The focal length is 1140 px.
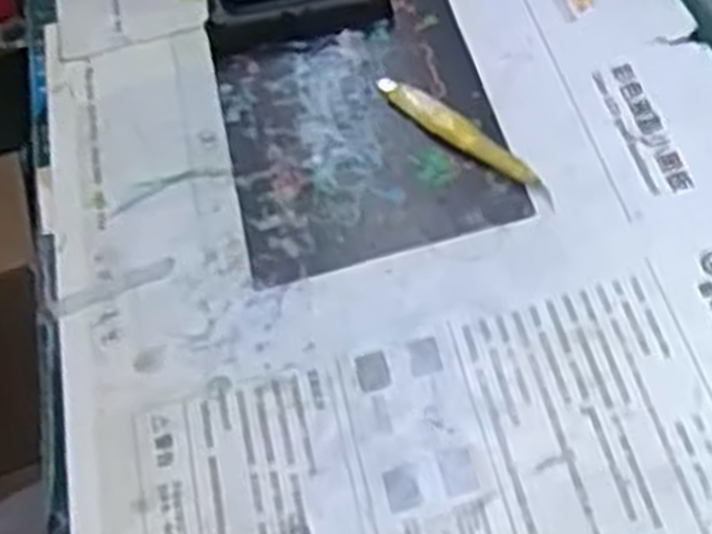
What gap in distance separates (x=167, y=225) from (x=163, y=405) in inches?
4.06

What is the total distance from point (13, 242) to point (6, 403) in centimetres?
21.9

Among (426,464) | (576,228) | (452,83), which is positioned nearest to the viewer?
(426,464)

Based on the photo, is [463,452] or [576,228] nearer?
[463,452]

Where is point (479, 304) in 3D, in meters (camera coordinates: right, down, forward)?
(0.059, 0.018, 0.549)

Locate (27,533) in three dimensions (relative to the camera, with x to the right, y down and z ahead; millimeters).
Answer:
(-354, 286, 1324)

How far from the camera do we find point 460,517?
49.4 cm

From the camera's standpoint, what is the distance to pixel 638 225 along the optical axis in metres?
0.56

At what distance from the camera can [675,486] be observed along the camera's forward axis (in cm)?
48.7

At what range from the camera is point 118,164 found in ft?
2.10

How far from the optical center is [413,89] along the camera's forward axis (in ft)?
2.04

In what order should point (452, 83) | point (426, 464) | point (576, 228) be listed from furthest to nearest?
point (452, 83) → point (576, 228) → point (426, 464)

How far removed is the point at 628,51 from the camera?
0.62 meters

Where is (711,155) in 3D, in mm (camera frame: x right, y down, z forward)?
(184, -57, 576)

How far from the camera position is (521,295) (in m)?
0.55

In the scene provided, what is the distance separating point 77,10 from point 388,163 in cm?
24.1

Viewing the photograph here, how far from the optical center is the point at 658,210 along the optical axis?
22.27 inches

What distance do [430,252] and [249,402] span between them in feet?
0.38

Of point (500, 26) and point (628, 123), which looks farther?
point (500, 26)

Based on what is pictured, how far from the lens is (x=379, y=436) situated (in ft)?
1.71

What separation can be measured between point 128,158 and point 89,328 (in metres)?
0.11

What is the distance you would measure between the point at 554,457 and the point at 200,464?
6.21 inches

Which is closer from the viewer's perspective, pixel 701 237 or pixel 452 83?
pixel 701 237
